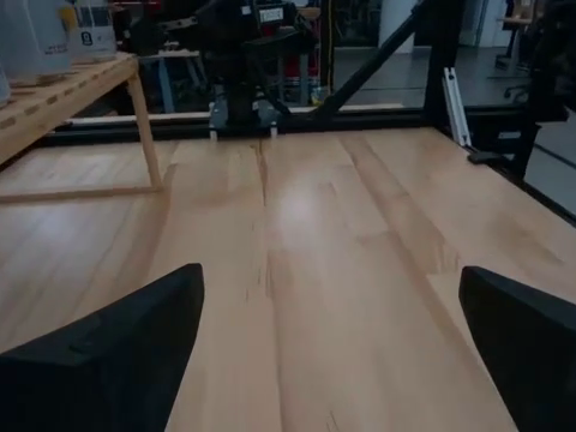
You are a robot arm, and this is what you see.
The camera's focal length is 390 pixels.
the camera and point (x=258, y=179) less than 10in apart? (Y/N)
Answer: N
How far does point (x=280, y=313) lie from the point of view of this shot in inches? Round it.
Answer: 12in
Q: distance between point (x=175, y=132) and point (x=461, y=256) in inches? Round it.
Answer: 21in
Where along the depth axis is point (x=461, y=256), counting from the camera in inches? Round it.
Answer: 14in
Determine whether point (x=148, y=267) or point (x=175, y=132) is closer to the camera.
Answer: point (x=148, y=267)
